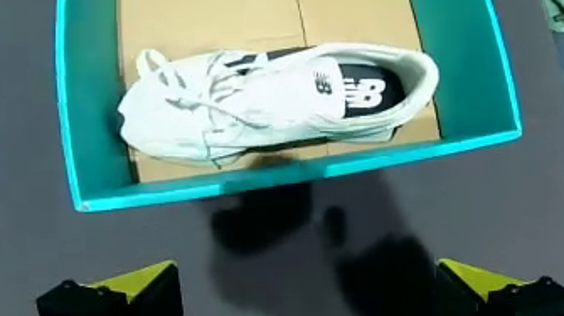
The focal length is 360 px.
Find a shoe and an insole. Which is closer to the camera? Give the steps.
Shoe: at (201, 110), depth ≈ 28.4 cm
Insole: at (372, 88), depth ≈ 34.5 cm
Compare the depths: 28.4 < 34.5
Closer: shoe
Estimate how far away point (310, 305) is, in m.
0.38
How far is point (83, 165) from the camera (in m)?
0.23
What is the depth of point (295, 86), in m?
0.28
